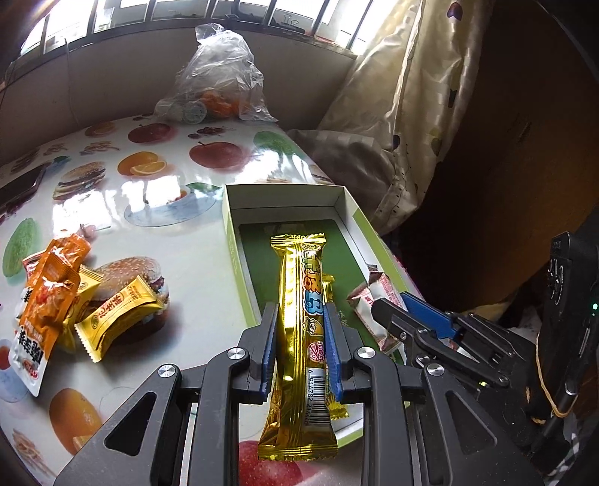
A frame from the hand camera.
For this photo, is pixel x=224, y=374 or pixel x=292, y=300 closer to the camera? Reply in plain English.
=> Closer: pixel x=224, y=374
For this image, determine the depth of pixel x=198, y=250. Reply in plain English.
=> It's about 20.6cm away.
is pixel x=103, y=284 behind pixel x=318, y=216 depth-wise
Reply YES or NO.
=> NO
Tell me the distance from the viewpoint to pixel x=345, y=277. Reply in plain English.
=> It's about 23.4cm away.
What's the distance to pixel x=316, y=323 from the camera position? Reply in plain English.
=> Roughly 10.5cm.
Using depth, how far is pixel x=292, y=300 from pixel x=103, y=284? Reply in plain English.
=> Somewhere around 17.6cm.
